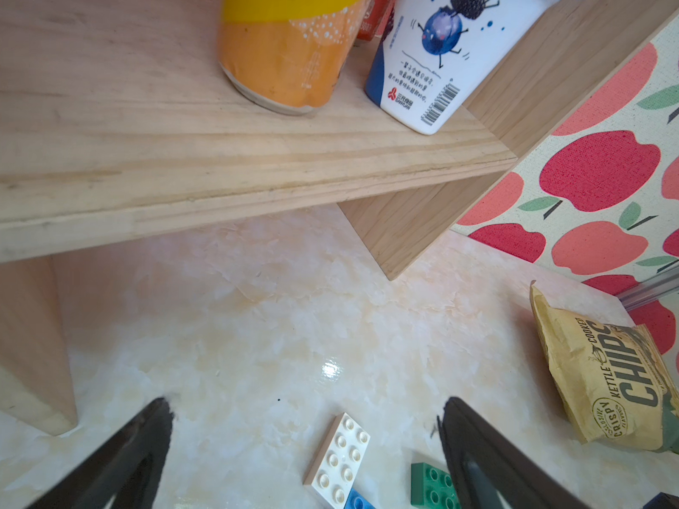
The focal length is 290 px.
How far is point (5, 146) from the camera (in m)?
0.085
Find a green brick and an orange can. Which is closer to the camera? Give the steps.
Green brick: pixel (431, 488), depth ~ 26.3 cm
Orange can: pixel (284, 41), depth ~ 12.0 cm
Compare the depths: 12.0 < 26.3
Closer: orange can
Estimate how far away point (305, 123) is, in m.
0.157
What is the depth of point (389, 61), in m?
0.189
